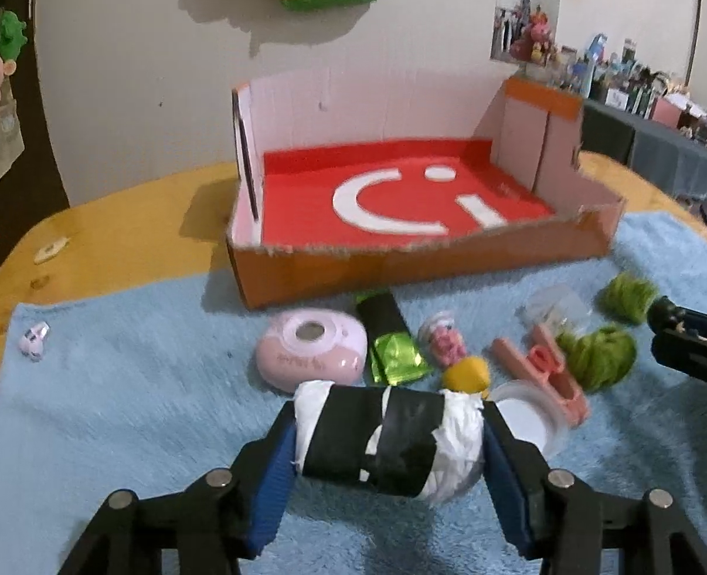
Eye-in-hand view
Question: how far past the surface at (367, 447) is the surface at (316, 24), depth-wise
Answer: 0.882 m.

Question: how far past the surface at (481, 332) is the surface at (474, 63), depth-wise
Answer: 0.940 m.

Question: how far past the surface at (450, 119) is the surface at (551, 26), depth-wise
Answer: 0.626 m.

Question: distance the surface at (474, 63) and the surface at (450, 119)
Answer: 1.083 m.

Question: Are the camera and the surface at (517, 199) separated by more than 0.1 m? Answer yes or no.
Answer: Yes.

